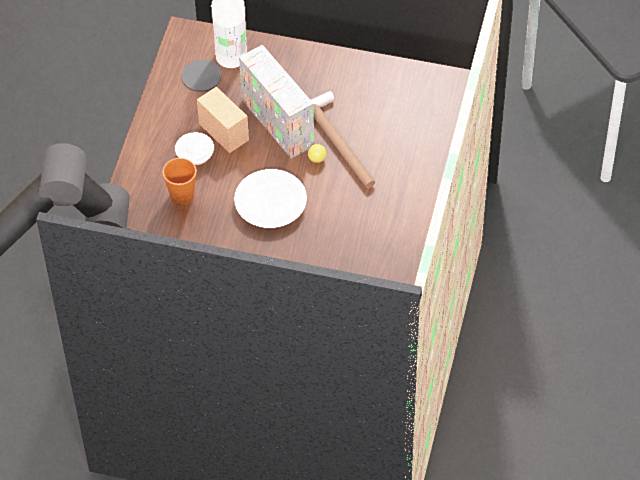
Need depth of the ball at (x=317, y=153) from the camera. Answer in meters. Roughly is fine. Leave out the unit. 5.0
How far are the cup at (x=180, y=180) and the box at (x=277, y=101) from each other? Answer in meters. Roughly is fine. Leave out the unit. 0.3
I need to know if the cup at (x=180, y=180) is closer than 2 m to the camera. No
